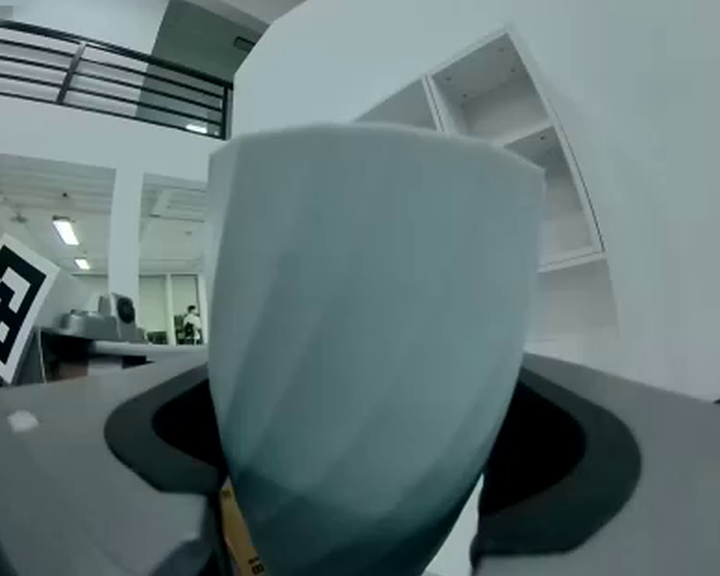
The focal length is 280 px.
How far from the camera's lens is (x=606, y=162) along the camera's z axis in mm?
563

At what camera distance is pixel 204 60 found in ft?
8.324

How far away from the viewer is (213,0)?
1.865 m

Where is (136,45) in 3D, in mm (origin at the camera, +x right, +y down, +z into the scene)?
(-2256, -2162, 1619)

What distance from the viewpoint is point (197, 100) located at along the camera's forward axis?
6.913ft

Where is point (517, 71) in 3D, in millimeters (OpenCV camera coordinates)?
(502, -650, 625)

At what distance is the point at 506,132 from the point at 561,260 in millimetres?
490

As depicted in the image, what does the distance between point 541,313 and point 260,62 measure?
2.677 metres

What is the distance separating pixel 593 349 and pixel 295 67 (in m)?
2.143

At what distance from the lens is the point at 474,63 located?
0.594m

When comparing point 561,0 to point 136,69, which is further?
point 136,69

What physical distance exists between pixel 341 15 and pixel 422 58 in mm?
784

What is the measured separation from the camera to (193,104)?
2069mm

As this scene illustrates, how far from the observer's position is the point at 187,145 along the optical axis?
6.185 feet

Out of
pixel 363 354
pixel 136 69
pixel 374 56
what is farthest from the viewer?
pixel 136 69

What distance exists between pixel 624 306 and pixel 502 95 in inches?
28.79

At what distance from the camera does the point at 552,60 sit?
0.570m

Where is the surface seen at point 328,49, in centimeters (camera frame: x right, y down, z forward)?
(-19.9, -134.8, 122.3)

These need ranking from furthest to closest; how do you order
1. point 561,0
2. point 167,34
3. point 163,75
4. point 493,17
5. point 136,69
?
point 167,34 → point 163,75 → point 136,69 → point 493,17 → point 561,0

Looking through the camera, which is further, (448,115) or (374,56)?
(374,56)

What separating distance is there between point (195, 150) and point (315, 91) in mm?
1269

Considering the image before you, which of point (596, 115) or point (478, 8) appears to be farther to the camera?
point (478, 8)

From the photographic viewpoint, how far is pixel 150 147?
5.539 ft
